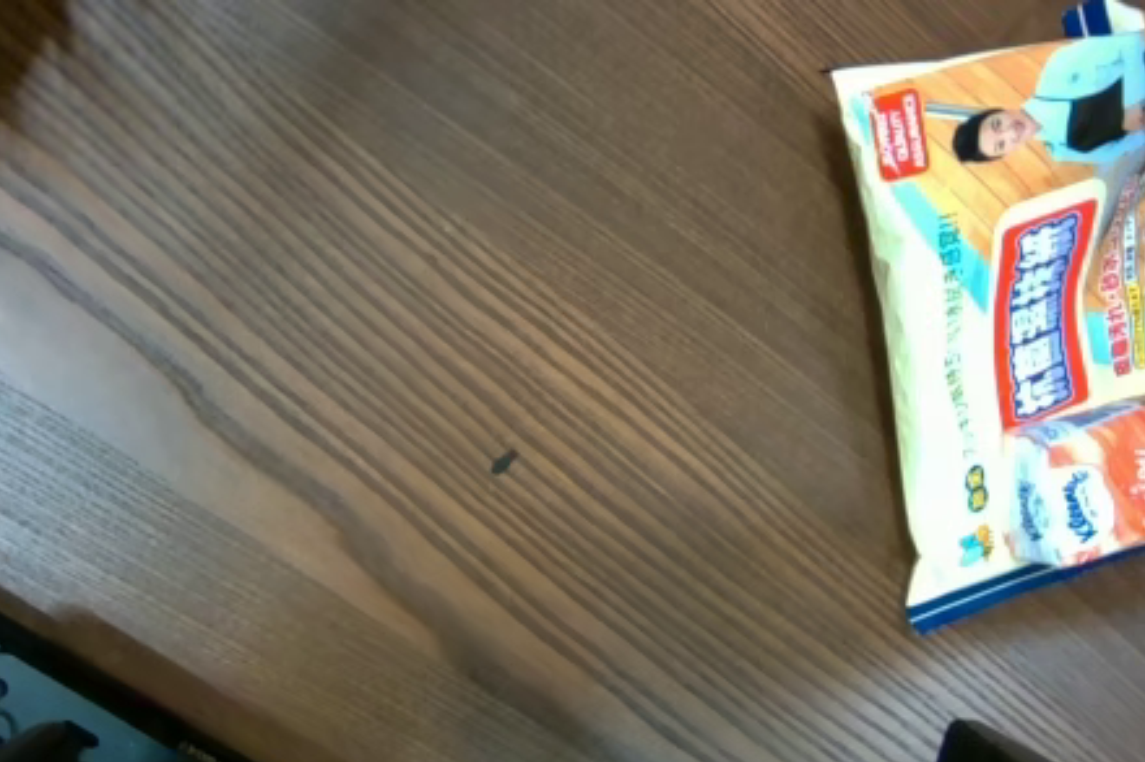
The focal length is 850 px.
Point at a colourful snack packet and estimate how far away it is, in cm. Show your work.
Pixel: (1115, 466)
Endpoints: (1094, 412), (1128, 548)
Size in the image = √((1128 - 1094)² + (548 - 412)²) = 140 px
Actual size ≈ 5.3 cm
Distance = focal length · actual size / size in the image = 850 · 5.3 / 140 = 32.2 cm
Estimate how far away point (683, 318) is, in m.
0.339
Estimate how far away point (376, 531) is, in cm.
34.7
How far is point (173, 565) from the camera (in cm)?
34.3
